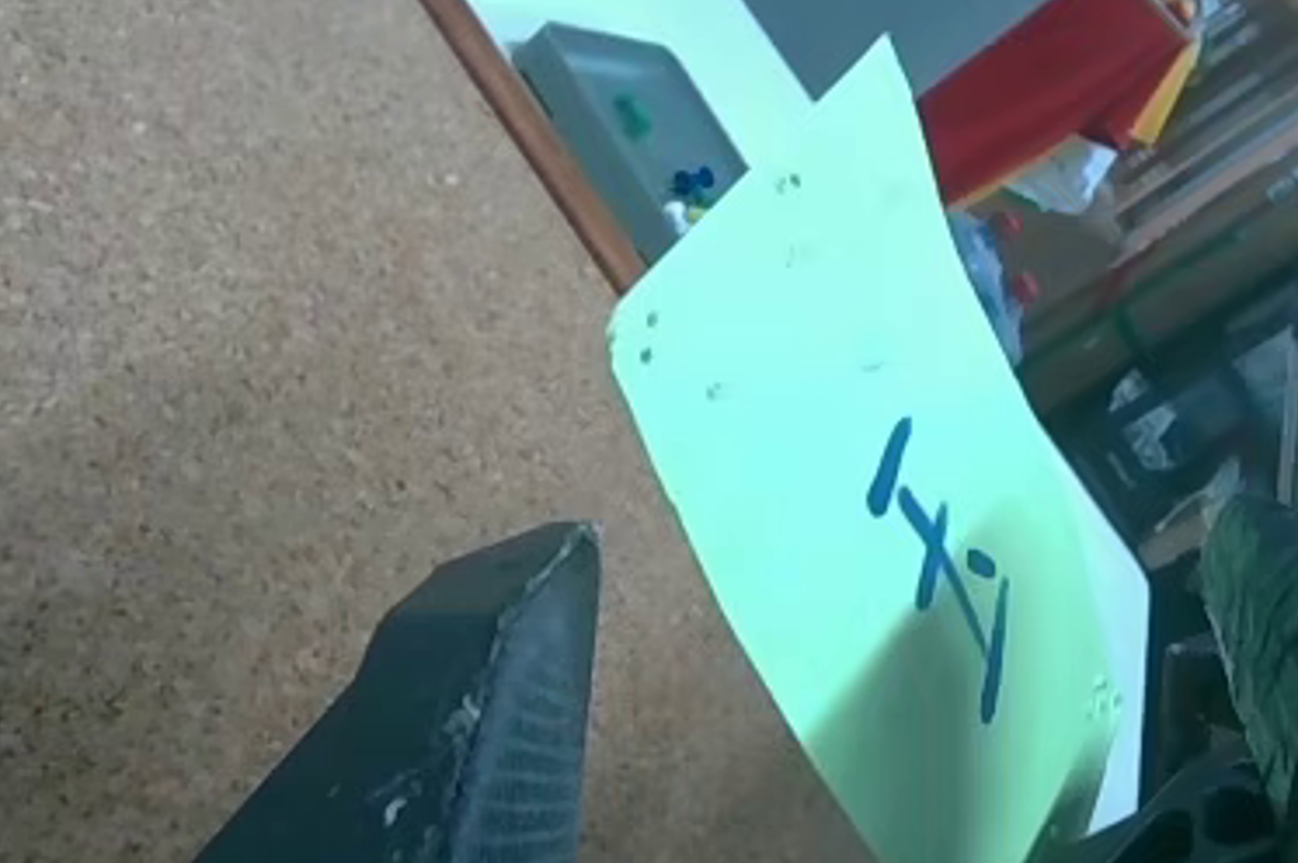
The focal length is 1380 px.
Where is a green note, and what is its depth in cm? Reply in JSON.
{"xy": [934, 607], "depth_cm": 12.0}
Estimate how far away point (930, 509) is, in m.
0.130
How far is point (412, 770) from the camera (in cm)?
6.8
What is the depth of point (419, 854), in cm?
6.3
